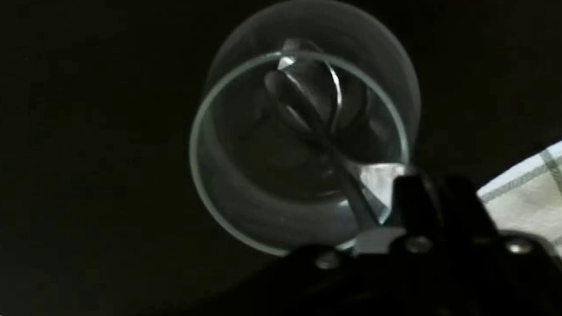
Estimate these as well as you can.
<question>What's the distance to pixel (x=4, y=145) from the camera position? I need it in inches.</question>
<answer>13.2 in</answer>
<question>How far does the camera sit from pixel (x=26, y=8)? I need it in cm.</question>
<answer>31.0 cm</answer>
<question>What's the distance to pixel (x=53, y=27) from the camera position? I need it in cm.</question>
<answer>31.2 cm</answer>
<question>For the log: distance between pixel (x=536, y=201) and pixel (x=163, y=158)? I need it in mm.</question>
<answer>185 mm</answer>
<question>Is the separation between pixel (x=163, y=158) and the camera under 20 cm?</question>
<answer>no</answer>
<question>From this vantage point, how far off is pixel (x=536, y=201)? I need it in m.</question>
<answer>0.300 m</answer>
